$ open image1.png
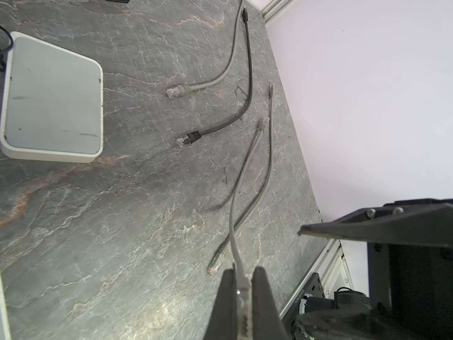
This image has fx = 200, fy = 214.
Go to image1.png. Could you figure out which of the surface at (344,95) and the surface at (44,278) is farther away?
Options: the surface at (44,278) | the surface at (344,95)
the surface at (344,95)
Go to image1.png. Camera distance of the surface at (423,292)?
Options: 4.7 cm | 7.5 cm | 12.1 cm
12.1 cm
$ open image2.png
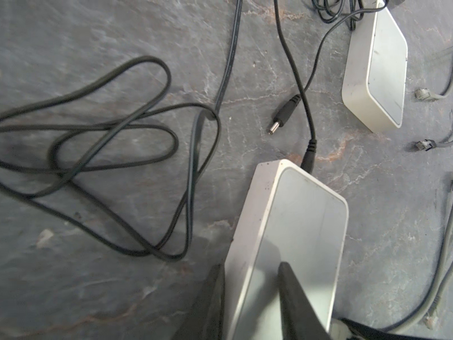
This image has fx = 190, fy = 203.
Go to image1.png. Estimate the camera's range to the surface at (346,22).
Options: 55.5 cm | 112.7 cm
55.5 cm
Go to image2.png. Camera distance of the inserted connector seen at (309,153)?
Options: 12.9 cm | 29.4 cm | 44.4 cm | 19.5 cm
12.9 cm
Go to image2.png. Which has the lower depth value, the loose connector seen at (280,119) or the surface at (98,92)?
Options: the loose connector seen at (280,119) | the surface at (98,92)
the surface at (98,92)
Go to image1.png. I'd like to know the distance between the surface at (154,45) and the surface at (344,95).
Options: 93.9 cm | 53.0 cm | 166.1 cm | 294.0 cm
53.0 cm
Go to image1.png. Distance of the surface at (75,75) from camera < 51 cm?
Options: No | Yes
Yes
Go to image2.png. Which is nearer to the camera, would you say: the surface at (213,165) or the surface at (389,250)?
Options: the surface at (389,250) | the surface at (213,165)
the surface at (213,165)
